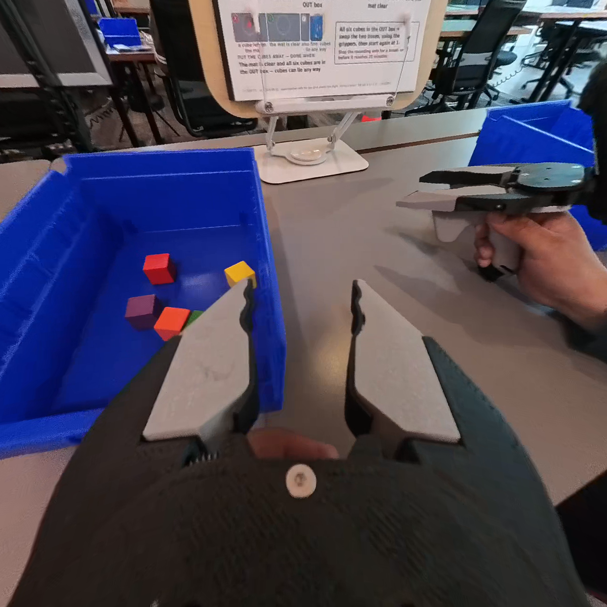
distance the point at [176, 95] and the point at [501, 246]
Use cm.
It's about 198.4 cm.
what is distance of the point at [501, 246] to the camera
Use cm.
Somewhere near 29.0 cm.
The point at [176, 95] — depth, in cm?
Somewhere near 153.3 cm.
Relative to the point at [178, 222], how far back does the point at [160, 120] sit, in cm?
Around 227.4 cm deeper.
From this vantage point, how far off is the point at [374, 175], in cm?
Approximately 50.0 cm.
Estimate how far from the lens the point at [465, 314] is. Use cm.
The point at [465, 314] sits about 29.4 cm away.
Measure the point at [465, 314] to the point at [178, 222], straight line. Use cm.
39.1 cm or so.
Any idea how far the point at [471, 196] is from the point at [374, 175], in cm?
Best guess: 29.1 cm.
